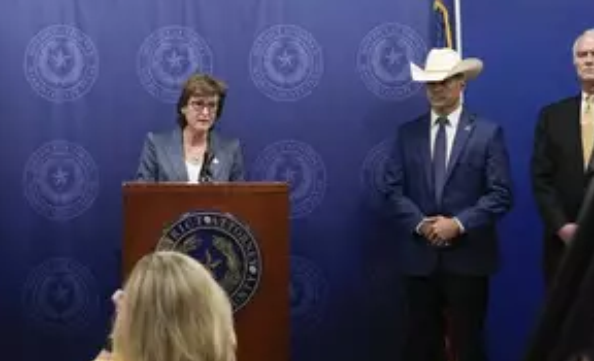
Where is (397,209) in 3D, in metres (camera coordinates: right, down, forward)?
(0.42, 0.12, 4.67)

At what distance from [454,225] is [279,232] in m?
1.13

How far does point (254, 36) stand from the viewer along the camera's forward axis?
5.14 metres

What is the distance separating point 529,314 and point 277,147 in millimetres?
1578

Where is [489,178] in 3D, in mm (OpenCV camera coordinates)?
(800, -12, 4636)

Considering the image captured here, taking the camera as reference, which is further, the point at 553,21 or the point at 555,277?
the point at 553,21

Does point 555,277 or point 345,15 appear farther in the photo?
point 345,15

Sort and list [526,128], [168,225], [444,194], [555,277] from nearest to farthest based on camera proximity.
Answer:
[555,277] < [168,225] < [444,194] < [526,128]

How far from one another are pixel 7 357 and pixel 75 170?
946mm

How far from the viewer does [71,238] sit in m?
4.99

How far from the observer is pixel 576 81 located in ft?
18.5

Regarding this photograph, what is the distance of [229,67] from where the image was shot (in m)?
5.13

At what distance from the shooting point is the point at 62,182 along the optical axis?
4966 millimetres

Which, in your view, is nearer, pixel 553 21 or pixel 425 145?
pixel 425 145

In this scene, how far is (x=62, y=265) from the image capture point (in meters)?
4.99

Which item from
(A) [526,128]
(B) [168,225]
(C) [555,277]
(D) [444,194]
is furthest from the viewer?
(A) [526,128]

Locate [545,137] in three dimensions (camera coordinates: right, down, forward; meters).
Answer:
(1.02, -0.18, 4.59)

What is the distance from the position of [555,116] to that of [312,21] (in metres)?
1.26

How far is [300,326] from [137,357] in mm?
3104

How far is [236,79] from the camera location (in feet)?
16.8

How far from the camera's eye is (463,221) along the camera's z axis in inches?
179

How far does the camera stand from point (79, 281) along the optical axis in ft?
16.5

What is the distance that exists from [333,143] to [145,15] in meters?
1.09
